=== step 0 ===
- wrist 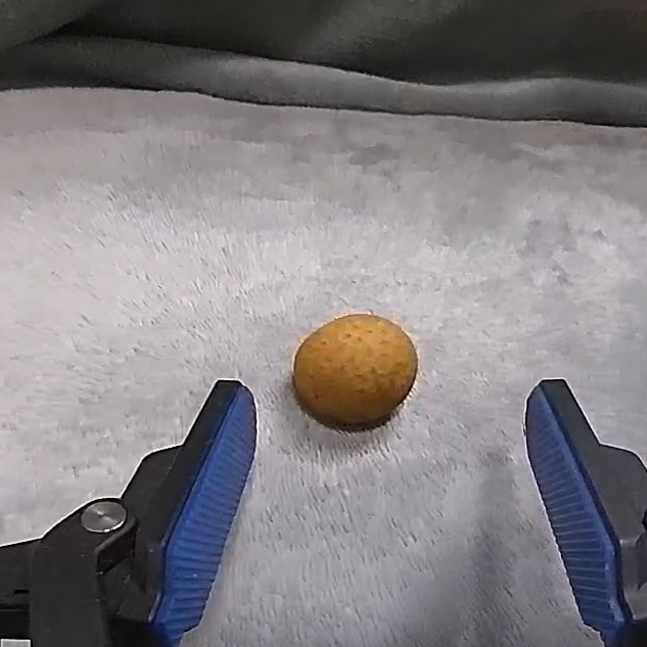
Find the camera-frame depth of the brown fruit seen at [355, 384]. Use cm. approximately 13 cm
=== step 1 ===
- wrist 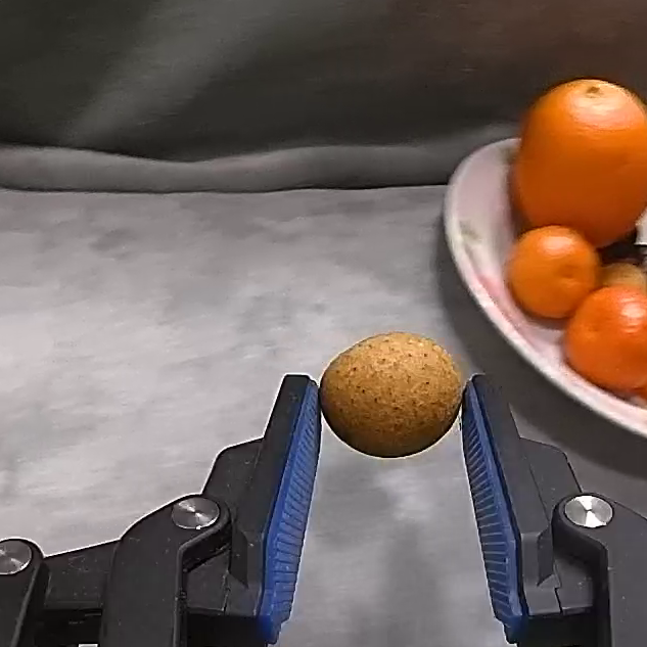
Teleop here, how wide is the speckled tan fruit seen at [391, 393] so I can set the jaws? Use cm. approximately 3 cm
